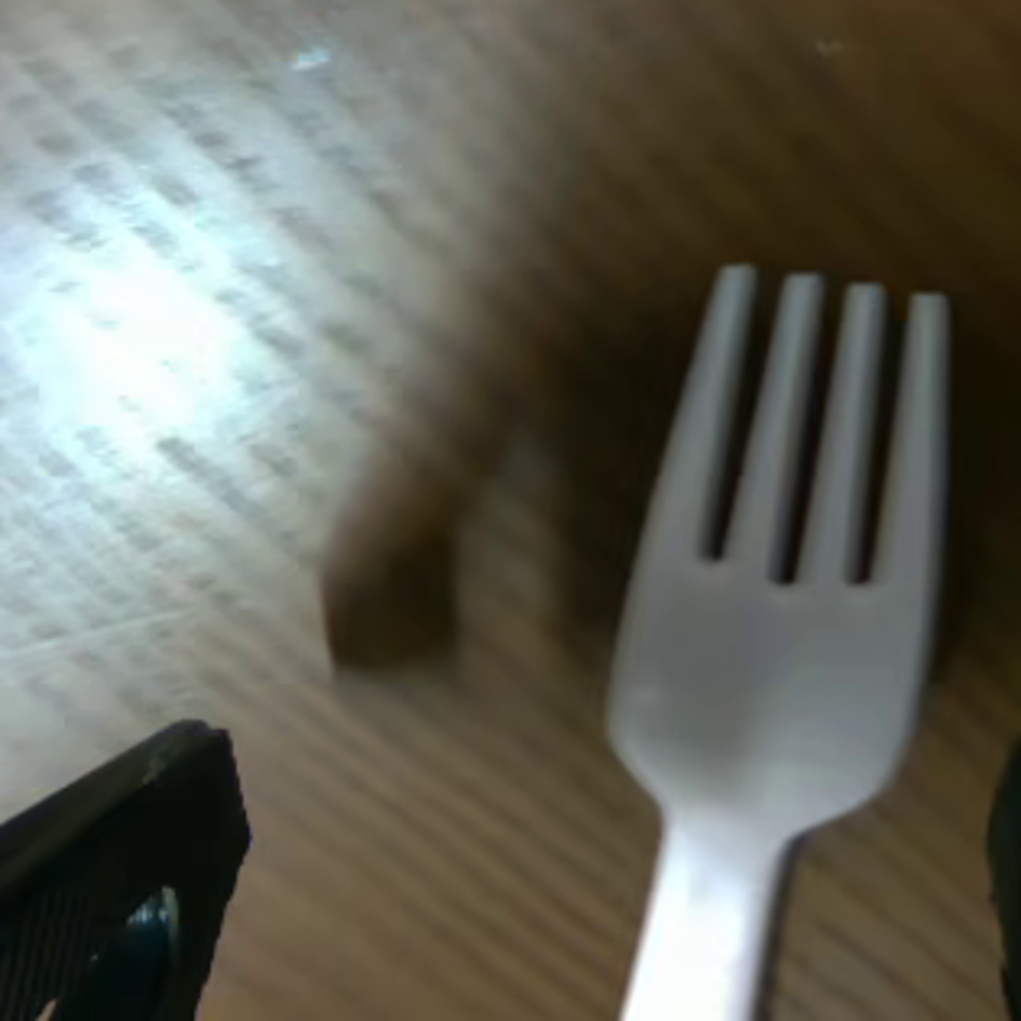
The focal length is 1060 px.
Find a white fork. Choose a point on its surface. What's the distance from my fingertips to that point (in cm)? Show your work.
Where the fingertips would meet: at (597, 819), depth ≈ 9.5 cm
White fork: at (773, 669), depth ≈ 9.1 cm
Forward = object depth - fingertip depth = 9.1 - 9.5 = -0.4 cm
Right of the fingertips ≈ 1.5 cm
Down from the fingertips ≈ -1.4 cm
Total distance = √(forward² + right² + down²) = √((-0.4)² + 1.5² + (-1.4)²) = 2.1 cm
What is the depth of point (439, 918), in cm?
12.5
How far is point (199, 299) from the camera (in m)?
0.093
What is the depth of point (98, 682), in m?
0.114
